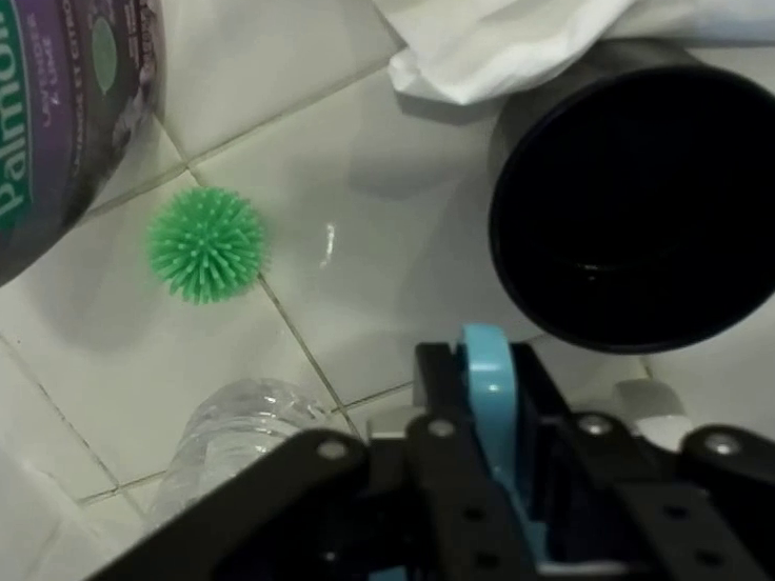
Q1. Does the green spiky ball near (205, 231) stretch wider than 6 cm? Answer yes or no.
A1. no

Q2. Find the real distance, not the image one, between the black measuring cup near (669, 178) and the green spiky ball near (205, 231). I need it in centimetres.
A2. 14.4 cm

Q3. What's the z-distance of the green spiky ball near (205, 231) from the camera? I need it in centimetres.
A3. 24.7 cm

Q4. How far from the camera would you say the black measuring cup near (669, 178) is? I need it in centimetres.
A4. 23.3 cm

